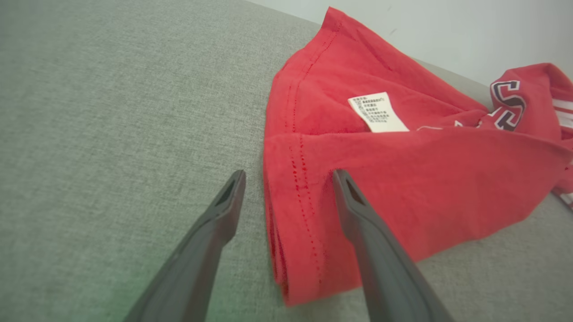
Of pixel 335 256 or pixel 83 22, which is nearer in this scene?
pixel 335 256

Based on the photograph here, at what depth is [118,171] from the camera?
0.101 metres

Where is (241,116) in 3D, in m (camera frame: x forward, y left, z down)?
(0.139, 0.029, -0.035)

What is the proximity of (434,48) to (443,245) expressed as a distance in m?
0.564

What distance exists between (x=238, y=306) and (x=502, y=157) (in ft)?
0.582

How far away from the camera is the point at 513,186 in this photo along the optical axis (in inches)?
5.23

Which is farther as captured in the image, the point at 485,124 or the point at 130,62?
the point at 485,124

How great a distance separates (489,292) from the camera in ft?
0.392

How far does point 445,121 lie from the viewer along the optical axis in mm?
184

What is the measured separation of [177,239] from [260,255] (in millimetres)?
37

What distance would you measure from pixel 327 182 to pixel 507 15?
2.152ft

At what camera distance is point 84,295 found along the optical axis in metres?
0.076

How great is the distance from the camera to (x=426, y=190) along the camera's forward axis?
12.4 centimetres

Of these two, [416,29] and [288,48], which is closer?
[288,48]

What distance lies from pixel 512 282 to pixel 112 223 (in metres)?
0.224

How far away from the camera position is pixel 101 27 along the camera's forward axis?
157 mm

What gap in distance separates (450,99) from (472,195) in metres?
0.128

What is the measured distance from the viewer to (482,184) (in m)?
0.130

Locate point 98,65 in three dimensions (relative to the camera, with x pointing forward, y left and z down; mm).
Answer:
(133, 121, -68)

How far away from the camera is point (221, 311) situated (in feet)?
0.279

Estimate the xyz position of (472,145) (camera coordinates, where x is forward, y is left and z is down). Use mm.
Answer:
(131, -116, -16)

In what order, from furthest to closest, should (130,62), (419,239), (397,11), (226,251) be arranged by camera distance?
(397,11) > (130,62) > (419,239) > (226,251)

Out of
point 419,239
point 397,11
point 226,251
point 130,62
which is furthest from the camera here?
point 397,11
